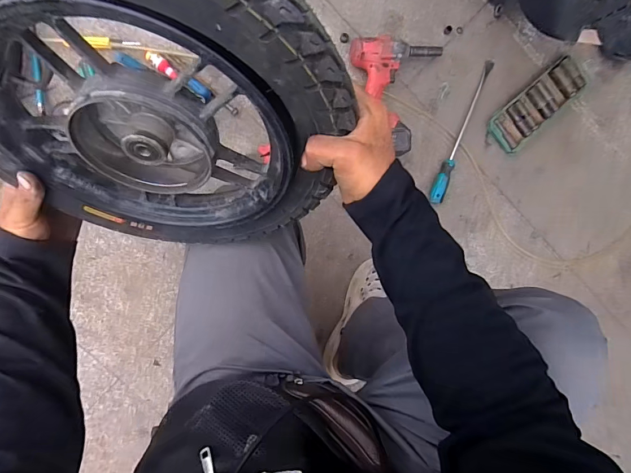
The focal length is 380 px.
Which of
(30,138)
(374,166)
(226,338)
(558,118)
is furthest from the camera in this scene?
(558,118)

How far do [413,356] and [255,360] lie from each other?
21.2 centimetres

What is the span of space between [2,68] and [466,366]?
0.444 metres

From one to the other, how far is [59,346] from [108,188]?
0.595 ft

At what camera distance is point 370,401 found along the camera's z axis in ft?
1.690

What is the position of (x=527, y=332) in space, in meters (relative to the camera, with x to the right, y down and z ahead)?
(0.231, 0.105, 0.409)

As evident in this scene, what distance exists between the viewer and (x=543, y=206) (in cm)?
90.8

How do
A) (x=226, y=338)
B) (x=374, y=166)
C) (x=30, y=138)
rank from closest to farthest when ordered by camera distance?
(x=374, y=166)
(x=30, y=138)
(x=226, y=338)

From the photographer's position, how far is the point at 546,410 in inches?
12.36

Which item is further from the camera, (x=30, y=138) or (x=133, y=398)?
(x=133, y=398)

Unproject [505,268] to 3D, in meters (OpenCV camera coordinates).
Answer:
(0.463, 0.079, 0.917)

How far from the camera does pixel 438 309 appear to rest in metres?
0.332

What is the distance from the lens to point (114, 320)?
2.626ft

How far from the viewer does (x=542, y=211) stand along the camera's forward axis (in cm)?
90.6

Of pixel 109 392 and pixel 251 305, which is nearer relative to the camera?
pixel 251 305

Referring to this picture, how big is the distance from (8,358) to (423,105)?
85.4cm

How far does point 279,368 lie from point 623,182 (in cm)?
98.1

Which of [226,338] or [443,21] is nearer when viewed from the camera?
[226,338]

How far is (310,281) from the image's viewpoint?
0.852 meters

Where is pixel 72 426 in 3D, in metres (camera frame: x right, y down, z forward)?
(-0.261, 0.205, 0.404)

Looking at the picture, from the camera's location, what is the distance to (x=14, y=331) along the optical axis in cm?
38.6

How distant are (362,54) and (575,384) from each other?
690 millimetres

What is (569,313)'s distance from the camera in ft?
1.318
